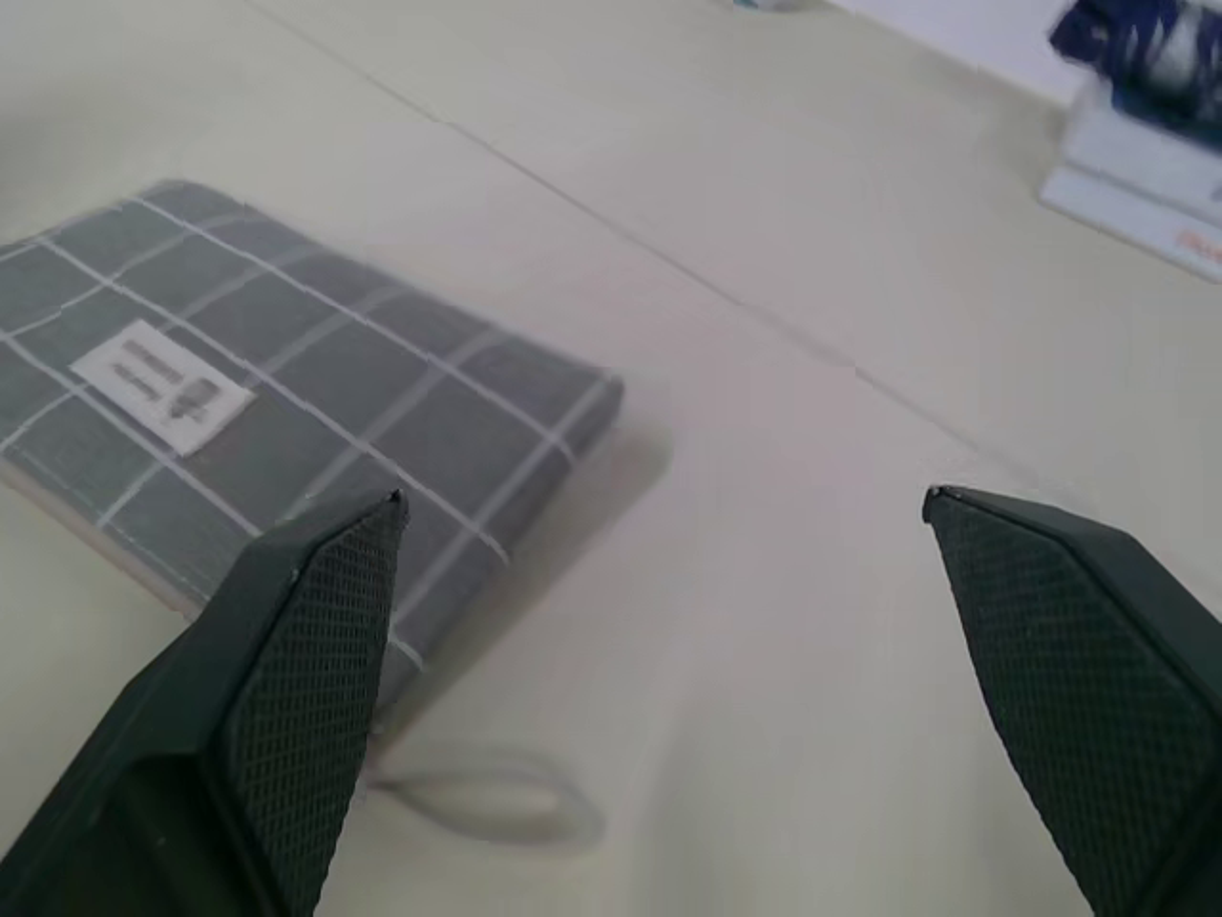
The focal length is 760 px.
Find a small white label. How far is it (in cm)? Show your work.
Location: (180, 400)
Opposite edges: (134, 416), (186, 350)
Size in the image = √((186 - 134)² + (416 - 350)²) = 84 px
Actual size ≈ 2.6 cm
Depth = focal length · actual size / size in the image = 760 · 2.6 / 84 = 23.5 cm
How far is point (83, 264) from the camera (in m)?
0.25
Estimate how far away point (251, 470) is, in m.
0.20
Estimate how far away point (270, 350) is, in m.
0.23
